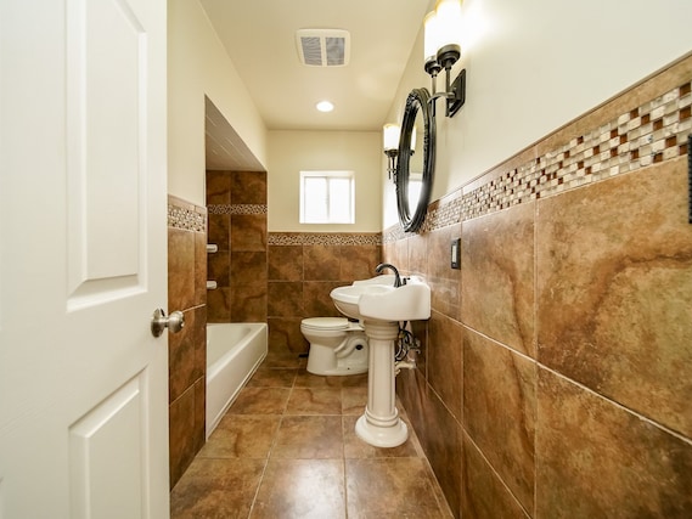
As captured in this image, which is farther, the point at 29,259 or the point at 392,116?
the point at 392,116

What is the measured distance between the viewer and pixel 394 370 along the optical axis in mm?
1663

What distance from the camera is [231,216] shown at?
2909 millimetres

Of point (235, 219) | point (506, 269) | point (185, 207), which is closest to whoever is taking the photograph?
point (506, 269)

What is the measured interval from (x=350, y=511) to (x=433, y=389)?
1.91 ft

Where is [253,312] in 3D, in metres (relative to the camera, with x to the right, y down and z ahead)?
(-0.89, 0.52, 2.91)

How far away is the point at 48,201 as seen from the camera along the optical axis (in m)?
0.44

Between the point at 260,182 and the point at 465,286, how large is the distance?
238cm

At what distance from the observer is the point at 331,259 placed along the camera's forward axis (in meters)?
2.99

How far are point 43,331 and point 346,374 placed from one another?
229 cm

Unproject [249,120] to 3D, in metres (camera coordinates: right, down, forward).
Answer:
(-0.75, -1.09, 2.36)

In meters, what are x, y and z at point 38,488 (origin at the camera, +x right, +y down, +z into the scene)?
(-0.43, 0.32, 0.42)

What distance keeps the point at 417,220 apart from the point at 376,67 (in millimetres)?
1140

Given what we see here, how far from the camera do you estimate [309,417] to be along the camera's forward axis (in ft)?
6.04

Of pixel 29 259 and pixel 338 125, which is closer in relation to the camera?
pixel 29 259

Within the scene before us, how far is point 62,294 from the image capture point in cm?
46

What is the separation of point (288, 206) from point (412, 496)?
8.06 ft

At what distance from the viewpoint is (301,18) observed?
1.58 meters

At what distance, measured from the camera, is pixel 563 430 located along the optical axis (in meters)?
0.63

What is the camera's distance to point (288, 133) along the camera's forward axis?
2.95 metres

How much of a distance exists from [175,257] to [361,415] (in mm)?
1403

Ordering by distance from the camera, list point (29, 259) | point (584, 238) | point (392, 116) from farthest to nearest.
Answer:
point (392, 116)
point (584, 238)
point (29, 259)

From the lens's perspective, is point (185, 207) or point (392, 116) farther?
point (392, 116)
